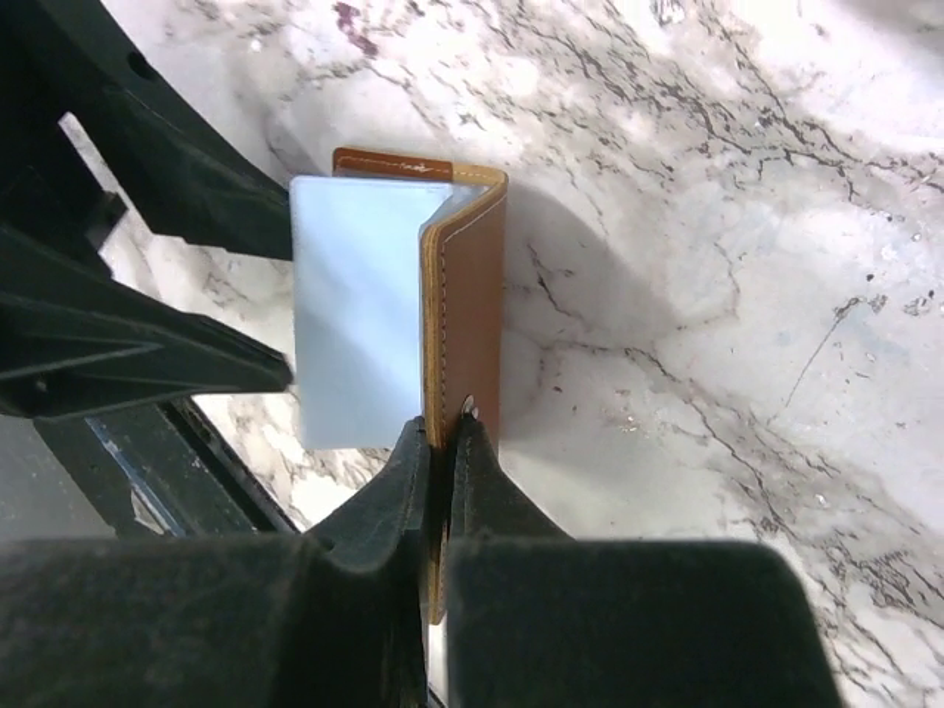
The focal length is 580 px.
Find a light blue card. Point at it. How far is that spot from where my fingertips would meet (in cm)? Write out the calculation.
Where the fingertips would meet: pixel (453, 434), depth ≈ 14.9 cm
Light blue card: pixel (356, 227), depth ≈ 18.8 cm
Ahead = object depth - fingertip depth = 18.8 - 14.9 = 3.9 cm
Right of the fingertips ≈ -3.3 cm
Down from the fingertips ≈ -6.2 cm
Total distance = √(ahead² + right² + down²) = √(3.9² + (-3.3)² + (-6.2)²) = 8.0 cm
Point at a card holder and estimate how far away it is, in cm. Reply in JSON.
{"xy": [356, 301], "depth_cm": 19.6}
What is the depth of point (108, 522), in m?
0.392
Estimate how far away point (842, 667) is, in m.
0.186
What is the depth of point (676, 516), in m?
0.200
